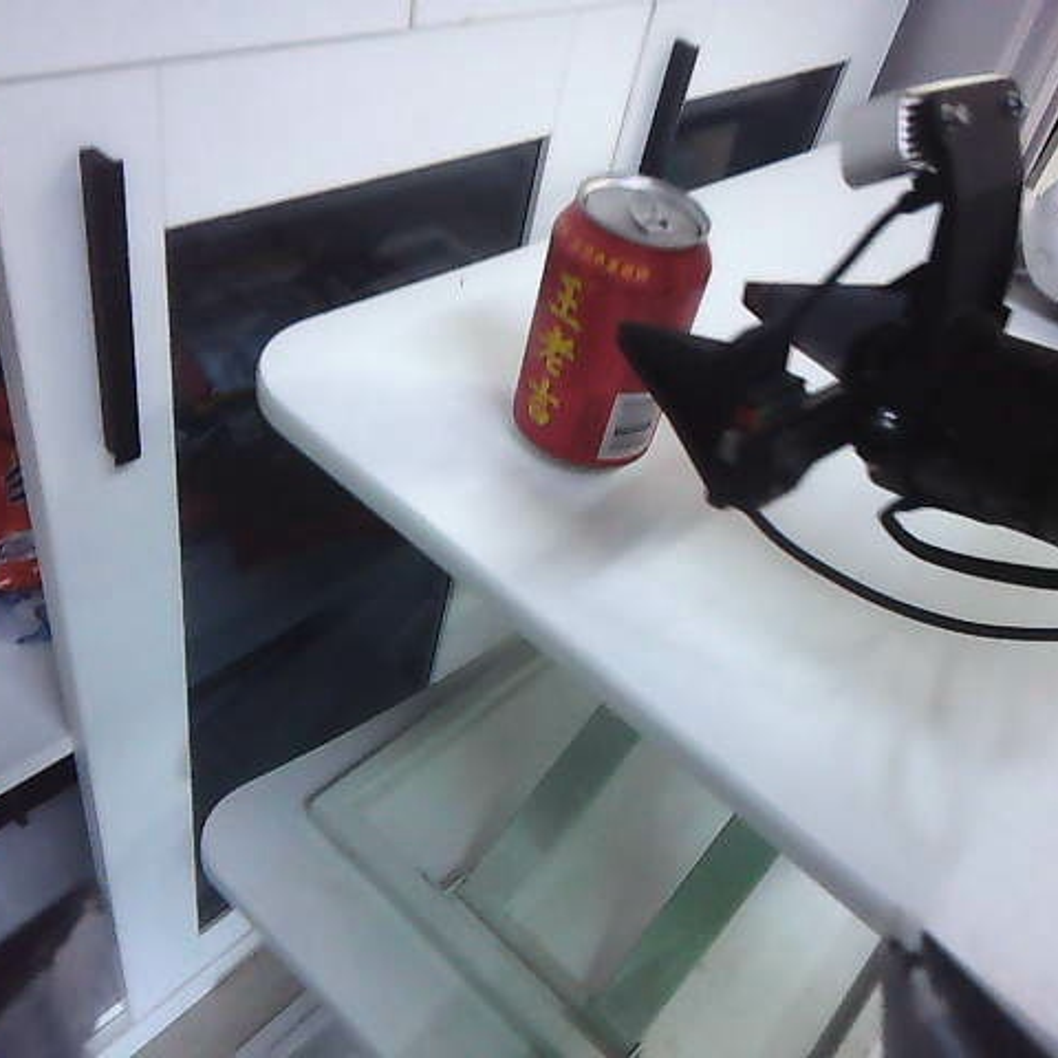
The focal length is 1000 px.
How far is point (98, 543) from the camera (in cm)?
50.4
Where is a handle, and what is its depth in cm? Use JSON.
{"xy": [102, 175], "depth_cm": 37.6}
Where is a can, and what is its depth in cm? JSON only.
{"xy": [627, 254], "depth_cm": 36.7}
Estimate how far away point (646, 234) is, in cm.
36.9
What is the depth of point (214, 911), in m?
0.882
